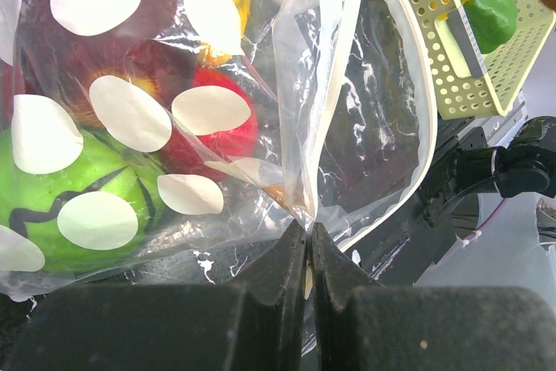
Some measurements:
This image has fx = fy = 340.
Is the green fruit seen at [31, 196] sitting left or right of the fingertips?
left
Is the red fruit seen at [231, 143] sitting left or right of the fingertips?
left
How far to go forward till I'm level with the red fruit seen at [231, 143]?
1.5 cm
